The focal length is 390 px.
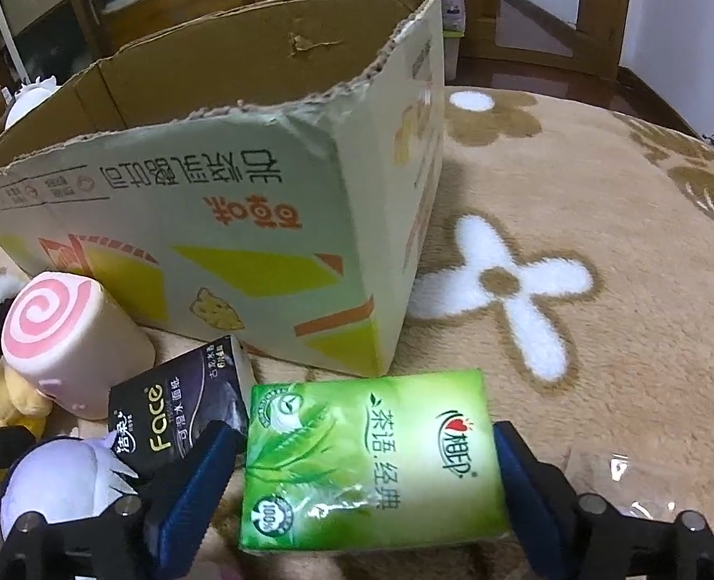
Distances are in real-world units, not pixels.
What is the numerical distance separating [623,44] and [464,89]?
74.48 inches

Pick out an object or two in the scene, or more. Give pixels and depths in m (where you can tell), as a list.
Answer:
- clear plastic packet (623, 484)
- open cardboard box (250, 209): 0.086 m
- green tissue pack (371, 459): 0.094 m

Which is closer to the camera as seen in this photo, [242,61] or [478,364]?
[478,364]

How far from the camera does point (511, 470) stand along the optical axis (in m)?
0.09

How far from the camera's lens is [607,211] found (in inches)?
7.18

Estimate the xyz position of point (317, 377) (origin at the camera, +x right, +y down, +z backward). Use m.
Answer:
(-0.016, 0.035, -0.150)

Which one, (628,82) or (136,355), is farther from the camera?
(628,82)

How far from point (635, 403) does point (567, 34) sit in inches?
79.29

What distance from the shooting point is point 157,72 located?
204 mm

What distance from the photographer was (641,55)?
1194 mm

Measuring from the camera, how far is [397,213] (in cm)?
11.0

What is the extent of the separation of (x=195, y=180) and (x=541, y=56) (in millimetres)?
2010

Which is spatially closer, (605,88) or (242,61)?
(242,61)

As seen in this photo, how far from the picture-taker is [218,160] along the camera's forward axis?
7.5 centimetres

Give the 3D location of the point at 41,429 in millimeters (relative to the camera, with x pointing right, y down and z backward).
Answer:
(-162, 66, -138)

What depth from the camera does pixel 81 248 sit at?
128 mm

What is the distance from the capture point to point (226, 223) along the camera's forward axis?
0.304 ft

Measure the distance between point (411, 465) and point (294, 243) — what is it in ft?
0.21
